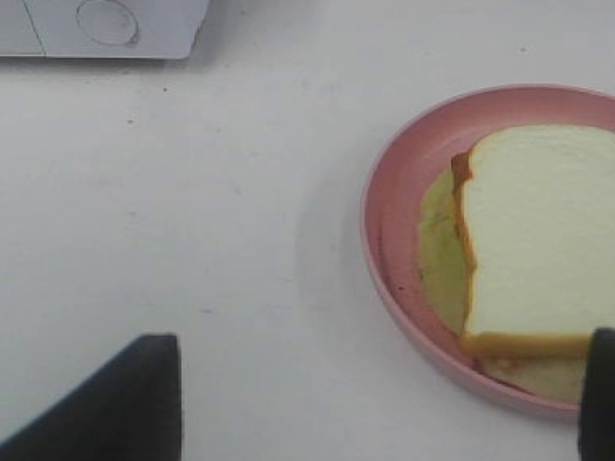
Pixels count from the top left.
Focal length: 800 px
(1) Does the sandwich near (575, 241) appear on the right-hand side relative to the gripper? Return JSON.
Solution: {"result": true}
(2) Does the pink plate near (399, 236) appear on the right-hand side relative to the gripper? Return JSON.
Solution: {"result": true}
(3) Tell me how far into the scene the pink plate near (399, 236) sits, measured from the camera. [mm] Return JSON.
Solution: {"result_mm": 437}
